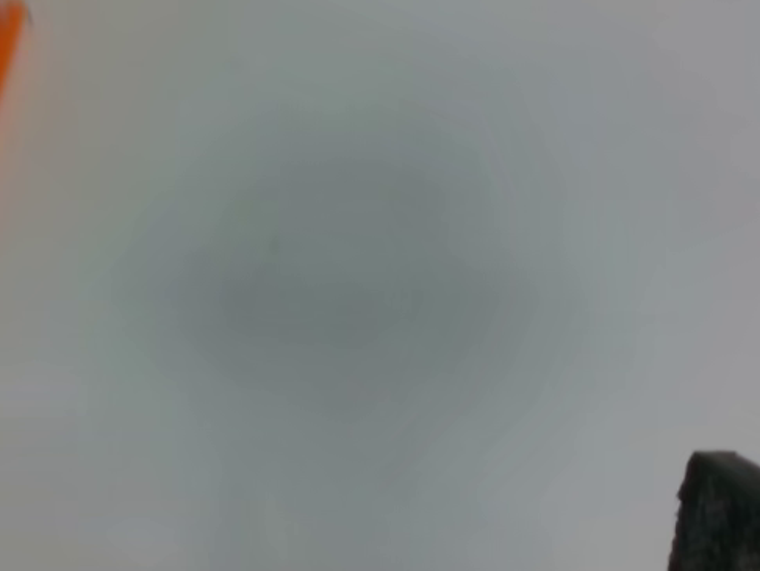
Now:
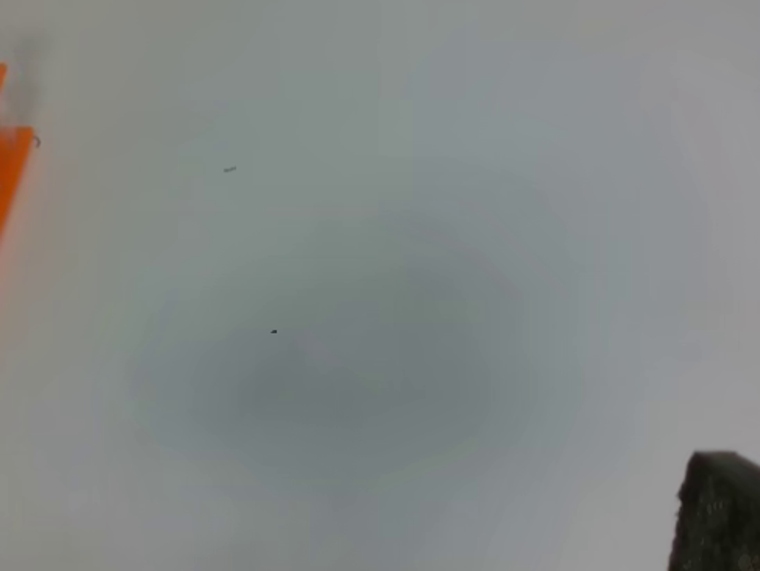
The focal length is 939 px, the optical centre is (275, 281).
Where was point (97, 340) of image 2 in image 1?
[94, 240]
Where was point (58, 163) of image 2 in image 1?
[53, 42]
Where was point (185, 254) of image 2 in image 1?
[187, 150]
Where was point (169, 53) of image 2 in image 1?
out of view
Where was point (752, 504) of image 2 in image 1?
on the gripper
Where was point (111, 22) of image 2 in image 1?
out of view
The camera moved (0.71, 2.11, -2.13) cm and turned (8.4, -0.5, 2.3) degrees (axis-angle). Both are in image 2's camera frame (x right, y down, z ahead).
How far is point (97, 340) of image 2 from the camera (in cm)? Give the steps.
Same point in image 1: (94, 240)
Lens distortion: small
With the camera's turn undone = (94, 240) rotated by (-8.4, 0.5, -2.3) degrees = (103, 385)
Disparity in y = 385 − 340 = 45 px
Pixels from centre = 385 − 281 = 104 px
Depth = (focal length × move down − pixels from centre × move ahead) / disparity = (939 × 2.11 − 104 × (-2.13)) / 45 = (1981.29 − (-221.52)) / 45 = 2202.81 / 45 = 49.0 cm
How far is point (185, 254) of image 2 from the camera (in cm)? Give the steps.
Same point in image 1: (187, 150)
Lens distortion: small
With the camera's turn undone = (187, 150) rotated by (-8.4, 0.5, -2.3) degrees = (194, 292)
Disparity in y = 292 − 254 = 38 px
Pixels from centre = 292 − 281 = 11 px
Depth = (focal length × move down − pixels from centre × move ahead) / disparity = (939 × 2.11 − 11 × (-2.13)) / 38 = (1981.29 − (-23.43)) / 38 = 2004.72 / 38 = 52.8 cm
